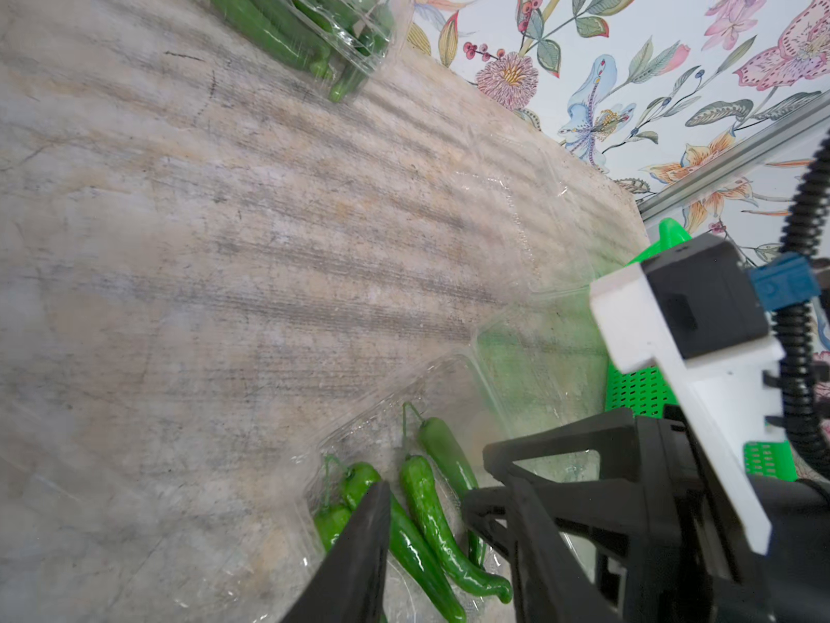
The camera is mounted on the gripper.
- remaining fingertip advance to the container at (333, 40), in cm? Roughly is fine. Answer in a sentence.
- In the pointing direction, the distance still to close between the jaws and the container at (333, 40) is 27 cm.
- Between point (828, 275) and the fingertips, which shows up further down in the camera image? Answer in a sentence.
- In the camera image, the fingertips appear further down.
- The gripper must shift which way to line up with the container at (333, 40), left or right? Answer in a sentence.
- With respect to the fingers, the container at (333, 40) is located on the left.
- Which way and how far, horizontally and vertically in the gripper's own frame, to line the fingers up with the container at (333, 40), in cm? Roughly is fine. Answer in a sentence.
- In the end effector's frame, pointing the fingers straight at the container at (333, 40) calls for a shift of 9 cm left and 14 cm up.
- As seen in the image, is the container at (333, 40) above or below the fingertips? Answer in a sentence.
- The container at (333, 40) appears above the fingertips in the image.
